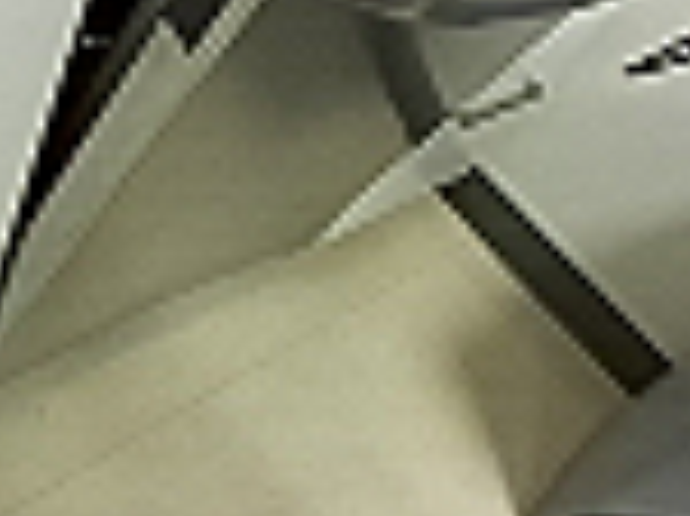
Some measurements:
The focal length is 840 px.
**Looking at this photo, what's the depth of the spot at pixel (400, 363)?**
Approx. 1.41 m

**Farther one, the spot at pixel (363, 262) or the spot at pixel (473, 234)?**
The spot at pixel (473, 234)

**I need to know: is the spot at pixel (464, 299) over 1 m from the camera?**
Yep

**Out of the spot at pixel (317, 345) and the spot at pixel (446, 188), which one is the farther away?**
The spot at pixel (446, 188)

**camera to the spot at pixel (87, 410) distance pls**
Approx. 1.06 m

